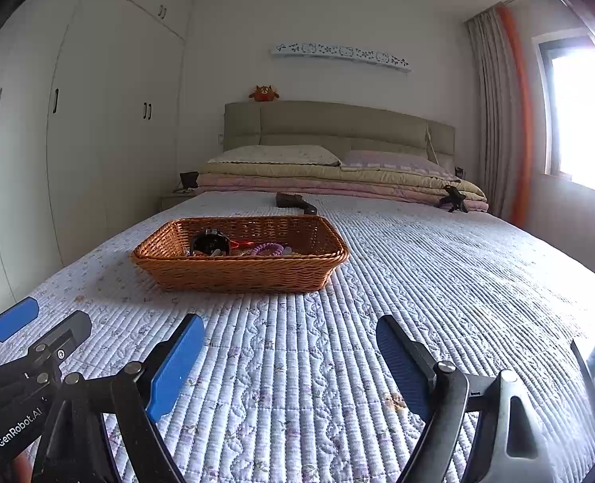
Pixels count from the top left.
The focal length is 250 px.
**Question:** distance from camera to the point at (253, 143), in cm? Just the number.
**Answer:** 168.1

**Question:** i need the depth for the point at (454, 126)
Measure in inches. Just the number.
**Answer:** 66.5

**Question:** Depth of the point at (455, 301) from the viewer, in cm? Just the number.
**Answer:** 29.7

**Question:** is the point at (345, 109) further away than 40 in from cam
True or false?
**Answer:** True

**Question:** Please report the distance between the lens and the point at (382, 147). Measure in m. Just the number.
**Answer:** 1.656

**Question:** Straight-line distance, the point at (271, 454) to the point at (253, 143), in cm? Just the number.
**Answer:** 181.2

